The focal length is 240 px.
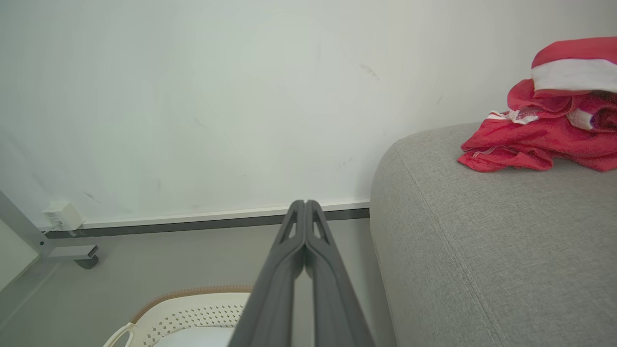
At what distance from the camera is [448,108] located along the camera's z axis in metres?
0.547

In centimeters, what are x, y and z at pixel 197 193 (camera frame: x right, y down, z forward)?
(-34.3, 0.1, 73.3)

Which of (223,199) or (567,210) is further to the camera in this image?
(223,199)

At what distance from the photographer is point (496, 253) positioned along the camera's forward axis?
22.0cm

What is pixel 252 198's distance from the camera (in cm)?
73.8

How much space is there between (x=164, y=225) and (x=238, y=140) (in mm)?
445

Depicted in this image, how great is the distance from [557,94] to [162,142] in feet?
2.545

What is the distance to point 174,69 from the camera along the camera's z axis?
525 mm

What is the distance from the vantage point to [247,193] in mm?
725

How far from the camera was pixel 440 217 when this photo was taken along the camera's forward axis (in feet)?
0.931

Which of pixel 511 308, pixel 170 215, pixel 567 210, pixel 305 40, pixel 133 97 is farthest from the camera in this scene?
pixel 170 215

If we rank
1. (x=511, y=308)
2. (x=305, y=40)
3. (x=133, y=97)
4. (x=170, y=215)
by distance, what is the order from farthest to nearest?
(x=170, y=215) → (x=133, y=97) → (x=305, y=40) → (x=511, y=308)

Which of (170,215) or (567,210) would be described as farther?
(170,215)

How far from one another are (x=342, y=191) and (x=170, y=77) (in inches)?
20.56

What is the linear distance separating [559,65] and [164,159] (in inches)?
31.88

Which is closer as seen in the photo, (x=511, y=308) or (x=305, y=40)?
(x=511, y=308)

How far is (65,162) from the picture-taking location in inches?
26.91

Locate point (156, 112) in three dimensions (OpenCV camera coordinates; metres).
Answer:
(-0.380, -0.202, 0.587)

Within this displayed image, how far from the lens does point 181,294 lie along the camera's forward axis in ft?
1.507

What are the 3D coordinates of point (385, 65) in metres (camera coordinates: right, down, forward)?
(0.167, -0.274, 0.502)

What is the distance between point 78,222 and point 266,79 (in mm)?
846

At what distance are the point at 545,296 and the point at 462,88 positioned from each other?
0.493 metres

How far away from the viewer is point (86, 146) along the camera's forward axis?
0.650m
